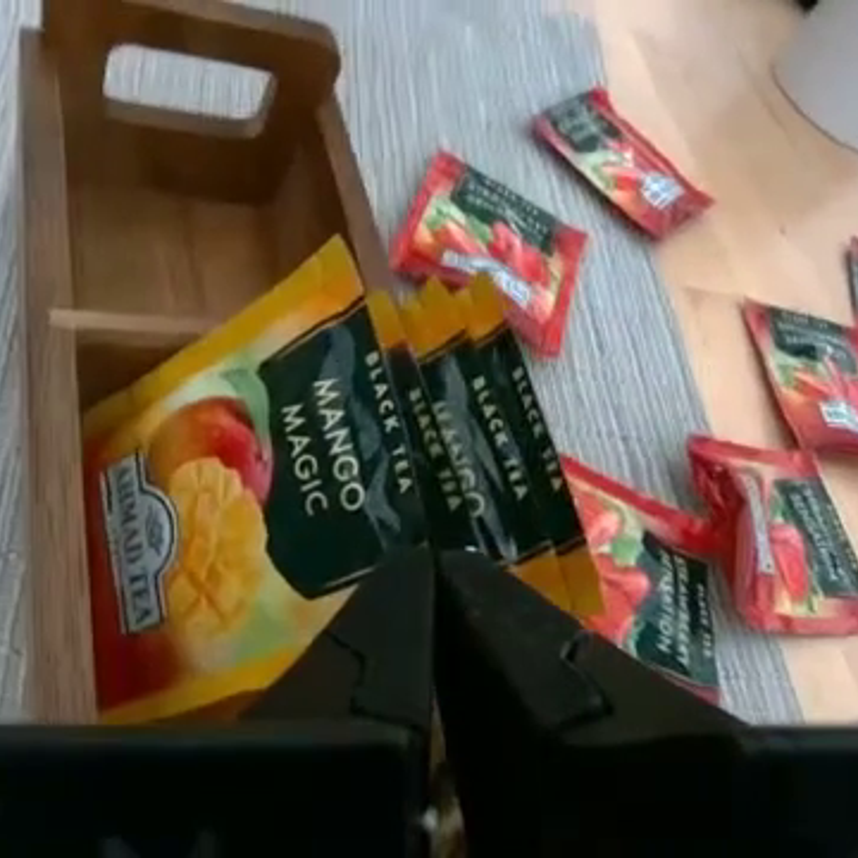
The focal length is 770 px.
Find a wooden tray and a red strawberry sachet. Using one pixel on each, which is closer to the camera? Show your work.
Wooden tray: pixel (184, 203), depth ≈ 21.7 cm
Red strawberry sachet: pixel (480, 229), depth ≈ 27.2 cm
Depths: 21.7 < 27.2
Closer to the camera: wooden tray
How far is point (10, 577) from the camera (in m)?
0.160
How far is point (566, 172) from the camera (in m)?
0.321
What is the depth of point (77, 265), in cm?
19.6
